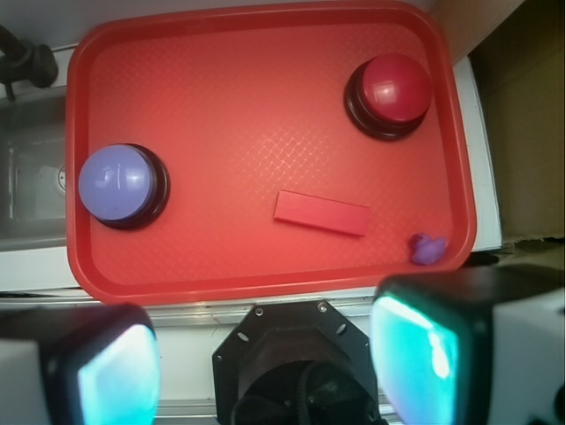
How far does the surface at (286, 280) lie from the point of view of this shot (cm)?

About 29 cm from the camera.

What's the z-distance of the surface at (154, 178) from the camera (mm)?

280 mm from the camera.

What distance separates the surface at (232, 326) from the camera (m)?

It's roughly 0.29 m from the lens.

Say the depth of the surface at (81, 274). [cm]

It's about 28 cm away.

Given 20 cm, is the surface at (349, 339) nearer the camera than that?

no

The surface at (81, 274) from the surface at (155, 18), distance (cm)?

About 28 cm, straight-line.

